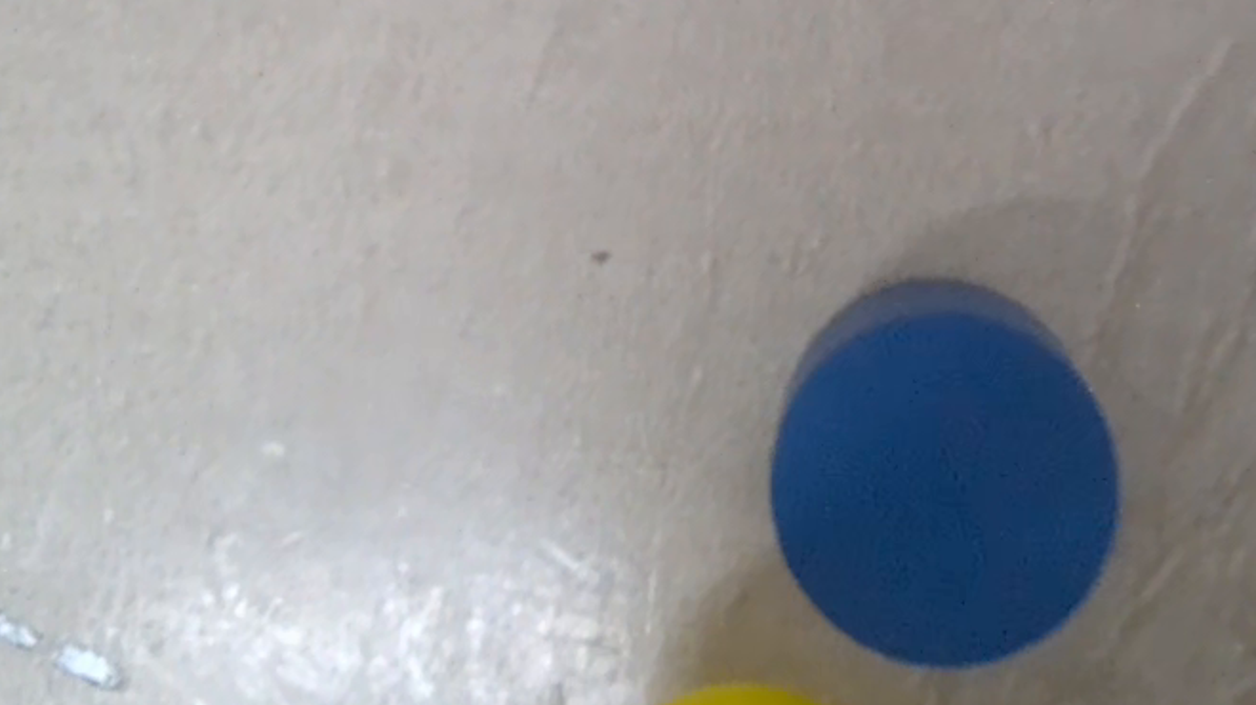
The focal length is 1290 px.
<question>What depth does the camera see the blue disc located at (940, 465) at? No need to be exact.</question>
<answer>~11 cm</answer>
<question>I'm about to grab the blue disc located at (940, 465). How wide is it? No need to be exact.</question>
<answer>~3 cm</answer>
